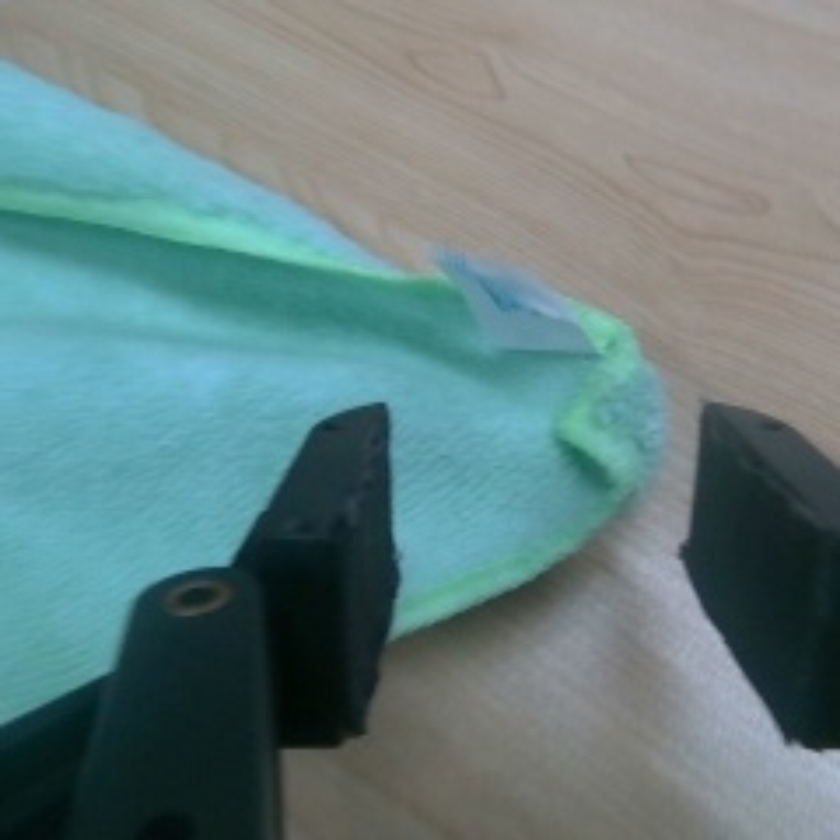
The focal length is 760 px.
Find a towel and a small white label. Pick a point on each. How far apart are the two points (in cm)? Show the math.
Towel: at (61, 323), depth ≈ 17.4 cm
Small white label: at (523, 313), depth ≈ 16.2 cm
Gap across the image ≈ 10.6 cm
Depth gap = 17.4 − 16.2 = 1.2 cm
Distance = √(gap across the image² + depth gap²) = √(10.6² + 1.2²) = 10.7 cm
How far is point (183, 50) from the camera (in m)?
0.22
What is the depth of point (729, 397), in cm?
16.0
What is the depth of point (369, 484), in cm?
8.6
